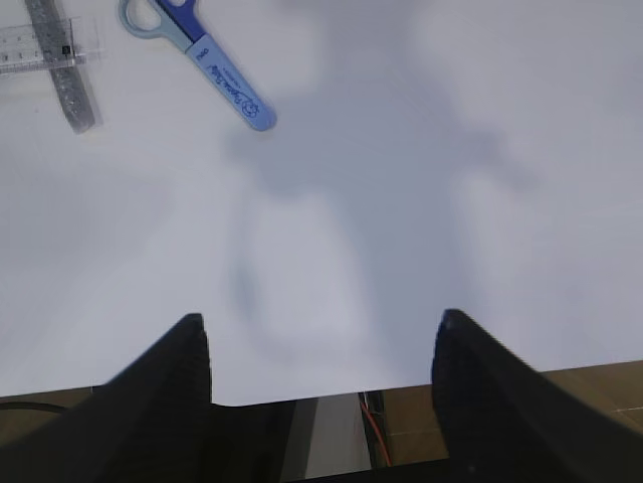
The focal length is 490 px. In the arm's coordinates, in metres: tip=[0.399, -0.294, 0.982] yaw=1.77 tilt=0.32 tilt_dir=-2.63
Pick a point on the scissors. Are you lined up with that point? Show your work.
Scissors: at (179, 27)
Spot straight below the gripper: (344, 224)
Gap right in the image ~ -0.104 m
Gap up in the image ~ 0.124 m
Image right, in the arm's axes = (cos(yaw), sin(yaw)) = (cos(1.77), sin(1.77)) = (-0.198, 0.980)
Image up, in the arm's axes = (-sin(yaw), cos(yaw)) = (-0.980, -0.198)
Move = gap right * image right + gap up * image up = -0.104 * (-0.198, 0.980) + 0.124 * (-0.980, -0.198) = (-0.101, -0.126) m
Target = tip + move = (0.399, -0.294) + (-0.101, -0.126) = (0.298, -0.420) m
Distance to move = sqrt((-0.101)**2 + (-0.126)**2) = 0.161 m
Lined up (within 0.02 m)? 0.161 >= 0.02, so no
